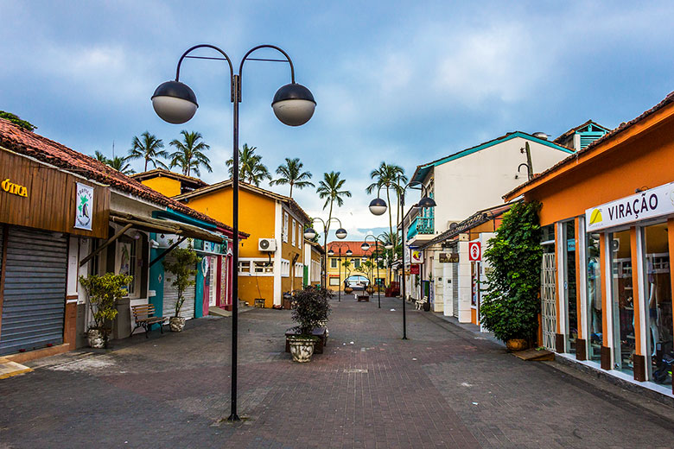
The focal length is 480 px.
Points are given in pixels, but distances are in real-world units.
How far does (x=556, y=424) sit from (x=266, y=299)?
2132 centimetres

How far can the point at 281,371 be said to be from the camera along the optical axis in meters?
8.73

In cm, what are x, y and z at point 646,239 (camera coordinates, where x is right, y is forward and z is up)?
(451, 706, -22)

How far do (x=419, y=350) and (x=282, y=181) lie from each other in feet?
123

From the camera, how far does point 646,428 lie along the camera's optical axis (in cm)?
541

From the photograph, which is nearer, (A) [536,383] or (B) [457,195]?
(A) [536,383]

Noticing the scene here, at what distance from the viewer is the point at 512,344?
1099cm

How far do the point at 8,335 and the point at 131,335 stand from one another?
14.1 ft

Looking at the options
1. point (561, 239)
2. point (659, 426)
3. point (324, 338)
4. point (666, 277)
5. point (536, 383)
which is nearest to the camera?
point (659, 426)

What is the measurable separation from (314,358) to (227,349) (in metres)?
2.31

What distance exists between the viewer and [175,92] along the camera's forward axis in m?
5.69

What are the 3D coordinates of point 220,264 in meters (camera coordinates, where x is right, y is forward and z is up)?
(-5.27, 21.97, -1.82)

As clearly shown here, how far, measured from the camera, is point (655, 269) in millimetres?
6891

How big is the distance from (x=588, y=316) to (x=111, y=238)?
30.7ft

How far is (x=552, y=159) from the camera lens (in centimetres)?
2638

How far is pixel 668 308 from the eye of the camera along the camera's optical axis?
665 cm

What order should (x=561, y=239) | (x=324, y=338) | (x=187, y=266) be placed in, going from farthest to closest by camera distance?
(x=187, y=266) → (x=324, y=338) → (x=561, y=239)

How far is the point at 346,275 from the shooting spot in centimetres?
7419

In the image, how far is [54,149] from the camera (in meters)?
11.0

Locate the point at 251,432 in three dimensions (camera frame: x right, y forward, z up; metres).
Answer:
(-0.93, 5.26, -2.26)

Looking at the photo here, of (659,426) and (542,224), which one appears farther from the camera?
(542,224)

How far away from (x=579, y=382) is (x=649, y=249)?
8.10 ft
